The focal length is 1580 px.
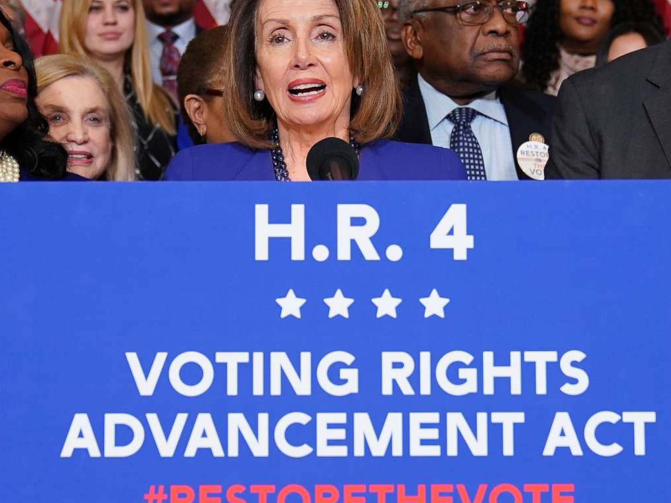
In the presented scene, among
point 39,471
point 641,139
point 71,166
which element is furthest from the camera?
point 71,166

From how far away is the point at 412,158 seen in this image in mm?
2370

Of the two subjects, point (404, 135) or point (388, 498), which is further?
point (404, 135)

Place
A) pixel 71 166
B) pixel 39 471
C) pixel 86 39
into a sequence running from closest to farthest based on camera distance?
1. pixel 39 471
2. pixel 71 166
3. pixel 86 39

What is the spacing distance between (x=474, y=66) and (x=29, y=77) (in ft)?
4.76

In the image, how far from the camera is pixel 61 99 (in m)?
3.71

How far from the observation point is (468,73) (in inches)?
160

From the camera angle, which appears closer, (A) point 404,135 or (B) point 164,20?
(A) point 404,135

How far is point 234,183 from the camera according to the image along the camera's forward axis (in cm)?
175

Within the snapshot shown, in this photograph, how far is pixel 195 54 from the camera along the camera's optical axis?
152 inches

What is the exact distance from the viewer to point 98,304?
1.76 m

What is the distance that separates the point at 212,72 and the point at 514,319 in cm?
207

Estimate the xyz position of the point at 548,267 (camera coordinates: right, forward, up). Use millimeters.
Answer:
(239, 1772, -18)

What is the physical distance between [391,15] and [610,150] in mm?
2486

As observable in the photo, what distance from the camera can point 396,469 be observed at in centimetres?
175

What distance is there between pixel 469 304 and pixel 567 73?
3455 millimetres

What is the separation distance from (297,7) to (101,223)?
75cm

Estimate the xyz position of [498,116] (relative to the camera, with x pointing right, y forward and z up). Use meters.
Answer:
(0.43, 4.14, 0.35)

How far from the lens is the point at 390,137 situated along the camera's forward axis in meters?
2.77

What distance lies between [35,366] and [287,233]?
313mm

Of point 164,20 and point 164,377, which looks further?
point 164,20

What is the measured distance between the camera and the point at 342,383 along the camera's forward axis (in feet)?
5.72

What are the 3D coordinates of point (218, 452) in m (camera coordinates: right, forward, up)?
(-0.13, 1.74, -0.22)
